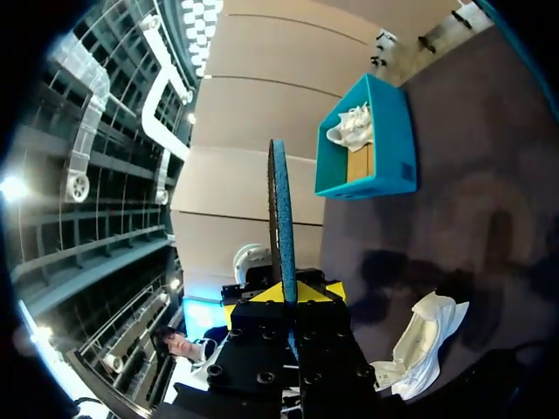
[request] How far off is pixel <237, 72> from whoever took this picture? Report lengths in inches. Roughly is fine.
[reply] Somewhere near 55 in.
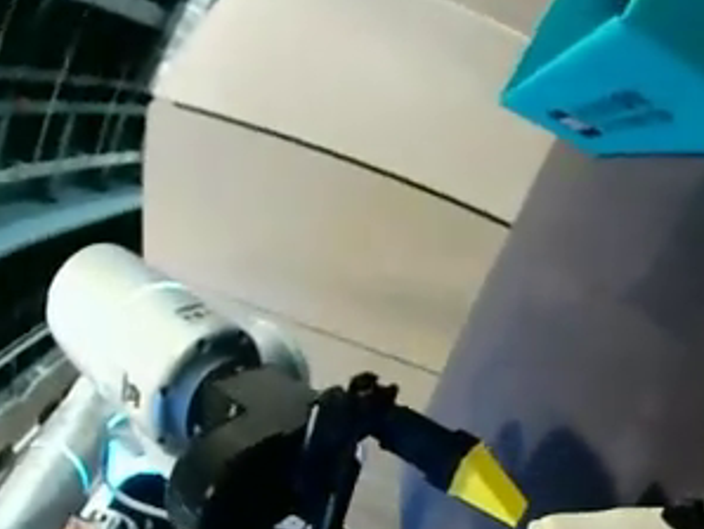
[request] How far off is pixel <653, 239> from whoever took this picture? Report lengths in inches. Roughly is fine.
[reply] Somewhere near 14 in.
